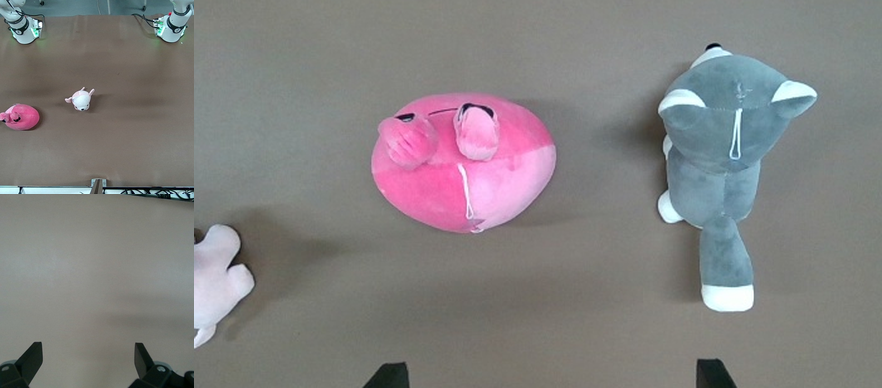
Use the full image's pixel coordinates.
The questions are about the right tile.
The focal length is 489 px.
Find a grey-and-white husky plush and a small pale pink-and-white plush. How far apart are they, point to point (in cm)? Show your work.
Grey-and-white husky plush: at (727, 147), depth ≈ 44.8 cm
Small pale pink-and-white plush: at (204, 283), depth ≈ 55.4 cm
Offset across the image ≈ 58.7 cm
Depth offset = 55.4 - 44.8 = 10.6 cm
Total distance = √(offset across the image² + depth offset²) = √(58.7² + 10.6²) = 59.6 cm
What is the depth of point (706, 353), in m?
0.61
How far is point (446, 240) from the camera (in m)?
0.61
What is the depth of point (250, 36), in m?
0.59
